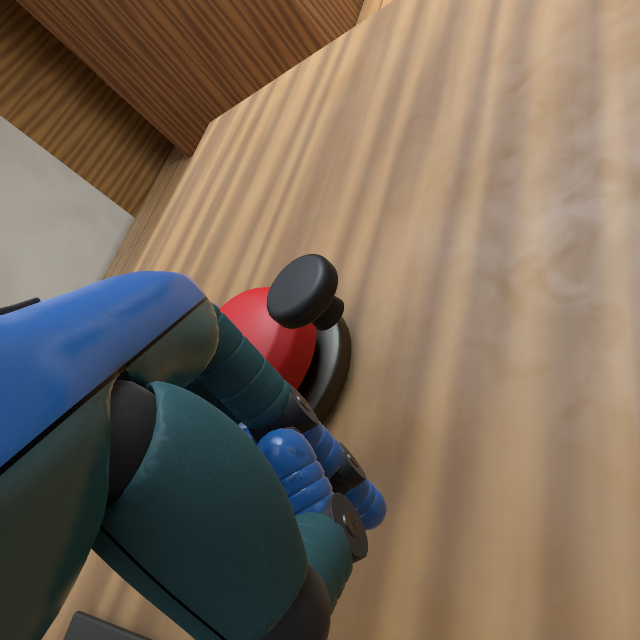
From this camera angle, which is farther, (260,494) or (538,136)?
(538,136)

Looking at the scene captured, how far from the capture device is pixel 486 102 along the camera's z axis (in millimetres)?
348

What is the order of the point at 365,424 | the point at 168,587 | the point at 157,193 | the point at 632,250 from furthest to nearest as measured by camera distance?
1. the point at 157,193
2. the point at 365,424
3. the point at 632,250
4. the point at 168,587

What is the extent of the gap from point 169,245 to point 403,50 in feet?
1.02

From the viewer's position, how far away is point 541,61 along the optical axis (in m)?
0.33

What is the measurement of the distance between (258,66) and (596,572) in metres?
2.89

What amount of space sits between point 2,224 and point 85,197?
52.6 cm

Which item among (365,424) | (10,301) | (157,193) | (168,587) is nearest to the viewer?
(168,587)

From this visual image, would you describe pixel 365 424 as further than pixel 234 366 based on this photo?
Yes

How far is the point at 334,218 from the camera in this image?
0.39 meters

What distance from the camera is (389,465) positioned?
0.803 ft

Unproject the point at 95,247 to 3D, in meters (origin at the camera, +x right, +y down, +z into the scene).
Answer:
(-1.362, -0.440, 3.192)

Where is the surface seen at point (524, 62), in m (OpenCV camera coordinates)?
(0.134, -0.169, 0.345)

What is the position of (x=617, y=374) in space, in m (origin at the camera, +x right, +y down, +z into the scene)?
(0.114, 0.021, 0.201)

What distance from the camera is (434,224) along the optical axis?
0.32m

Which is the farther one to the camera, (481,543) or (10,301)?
(10,301)

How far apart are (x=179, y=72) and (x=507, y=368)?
304.0 cm

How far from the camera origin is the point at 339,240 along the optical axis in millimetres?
372

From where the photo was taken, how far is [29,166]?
117.16 inches

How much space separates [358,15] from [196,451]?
3131mm

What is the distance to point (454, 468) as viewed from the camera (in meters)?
0.22

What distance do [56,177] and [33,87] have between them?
0.54 meters

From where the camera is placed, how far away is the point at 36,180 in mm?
2992
